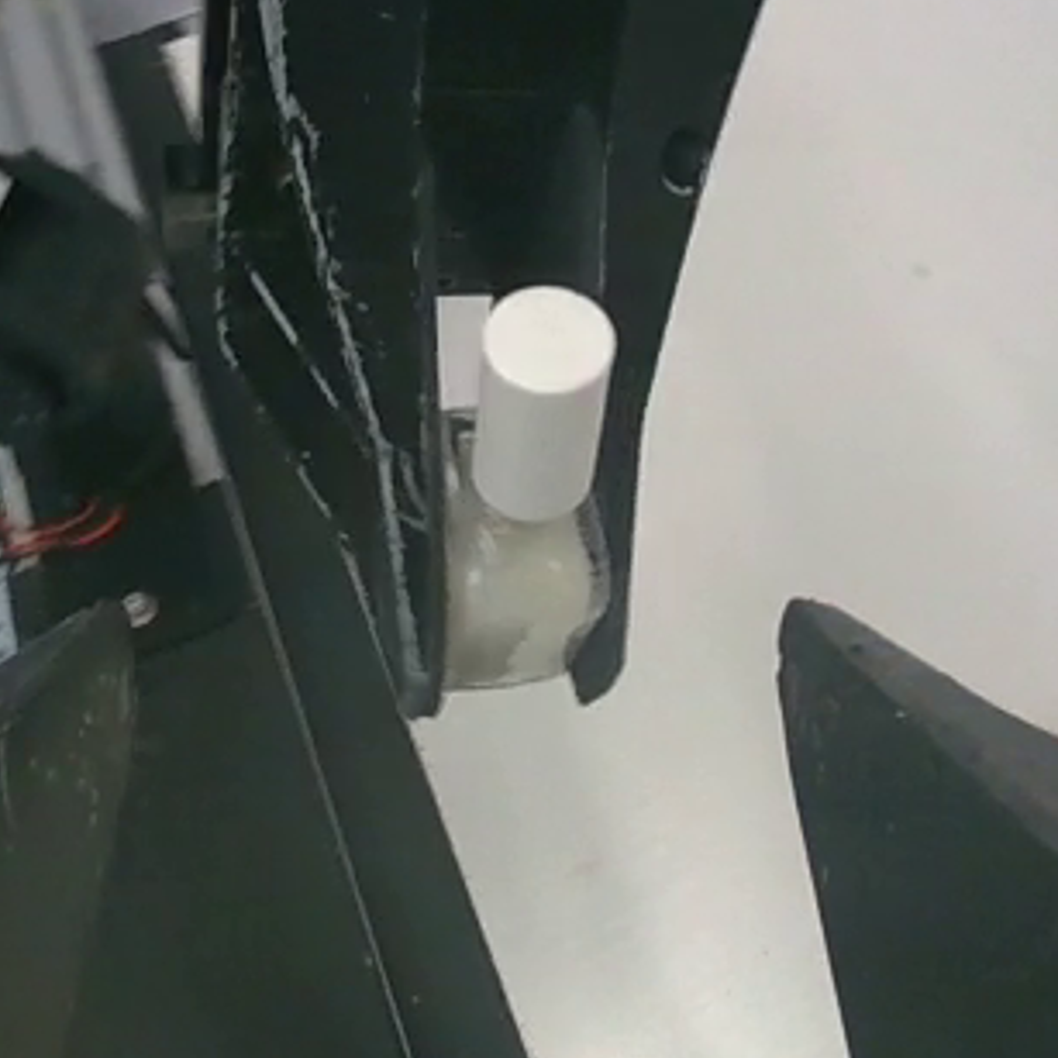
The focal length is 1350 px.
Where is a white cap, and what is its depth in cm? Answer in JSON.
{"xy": [546, 339], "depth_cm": 15.7}
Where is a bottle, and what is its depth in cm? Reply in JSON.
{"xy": [529, 566], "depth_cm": 18.1}
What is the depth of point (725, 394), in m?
0.56
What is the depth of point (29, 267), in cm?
44.5
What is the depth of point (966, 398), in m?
0.54
